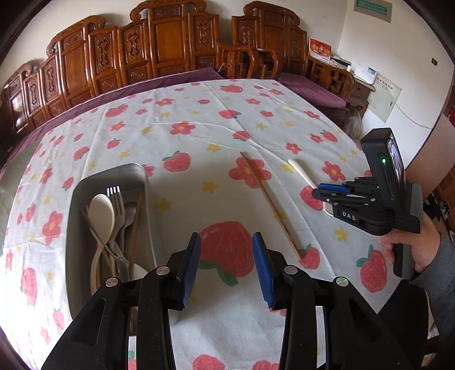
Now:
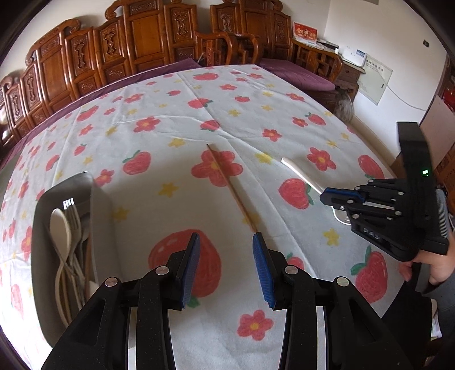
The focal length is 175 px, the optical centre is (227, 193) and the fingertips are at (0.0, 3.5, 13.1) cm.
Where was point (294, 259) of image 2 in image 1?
[312, 249]
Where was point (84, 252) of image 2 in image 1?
[127, 236]
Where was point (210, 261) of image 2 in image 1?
[247, 247]
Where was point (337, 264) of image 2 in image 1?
[346, 257]
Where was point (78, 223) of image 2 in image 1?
[121, 210]
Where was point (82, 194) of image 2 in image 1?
[127, 183]
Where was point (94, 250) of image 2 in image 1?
[150, 232]
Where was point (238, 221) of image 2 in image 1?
[269, 217]
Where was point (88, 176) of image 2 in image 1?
[137, 167]
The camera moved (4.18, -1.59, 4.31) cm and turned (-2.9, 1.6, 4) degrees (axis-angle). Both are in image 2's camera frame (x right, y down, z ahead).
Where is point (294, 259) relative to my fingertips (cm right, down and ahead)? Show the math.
Match in image 1: (312, 249)
Lens distortion: significant, but it mostly cancels in the depth
With the camera's turn undone = (312, 249) rotated by (2.9, -1.6, -4) degrees = (308, 233)
Disparity in y = 233 - 259 = -26 px
Pixels from centre = 233 - 193 = 40 px
Depth = (focal length * move down - pixels from centre * move ahead) / disparity = (175 * (-1.59) - 40 * 4.31) / (-26) = (-278.25 - 172.4) / (-26) = -450.65 / (-26) = 17.3 cm
Right of the camera: about 7.4 cm
Down from the camera: about 7.2 cm
From the fingertips = (right, down, depth) - fingertips = (7.4, 7.2, 17.3) - (0.0, 3.5, 13.1) = (7.4, 3.7, 4.2) cm
Between the fingers? no
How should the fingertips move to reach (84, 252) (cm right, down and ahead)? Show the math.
Match in image 1: (127, 236)
Lens distortion: too large to triangulate
Depth: about 15.6 cm
Right of the camera: about -18.0 cm
Down from the camera: about 7.3 cm
From the fingertips = (right, down, depth) - fingertips = (-18.0, 7.3, 15.6) - (0.0, 3.5, 13.1) = (-18.0, 3.8, 2.5) cm
Between the fingers? no
